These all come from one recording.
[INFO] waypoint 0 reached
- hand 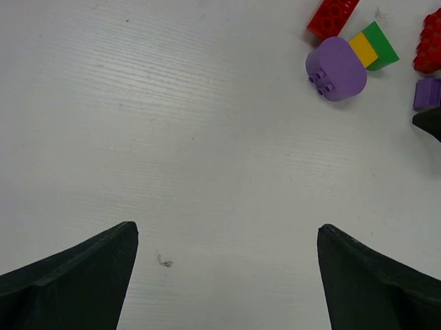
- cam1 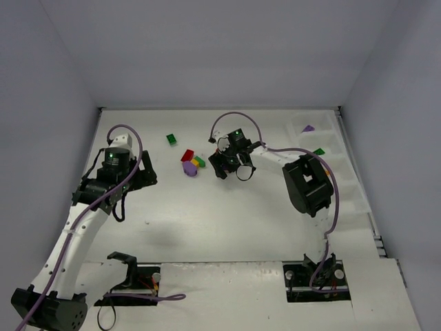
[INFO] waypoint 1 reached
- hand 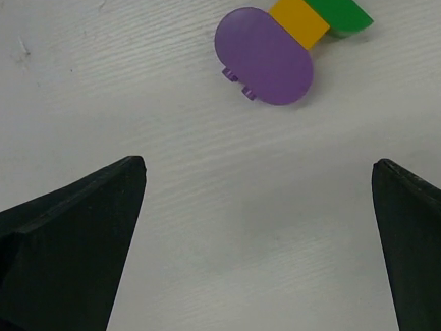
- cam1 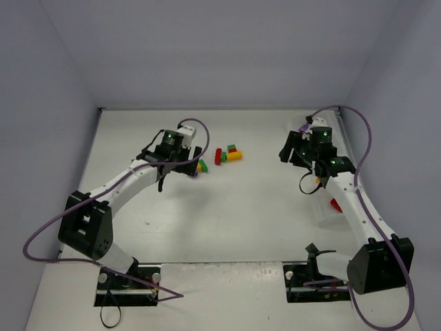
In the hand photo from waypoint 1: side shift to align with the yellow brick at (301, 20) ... Right by 23mm
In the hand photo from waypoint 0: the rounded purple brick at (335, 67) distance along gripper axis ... 218mm
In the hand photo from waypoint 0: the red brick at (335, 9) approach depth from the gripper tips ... 275mm
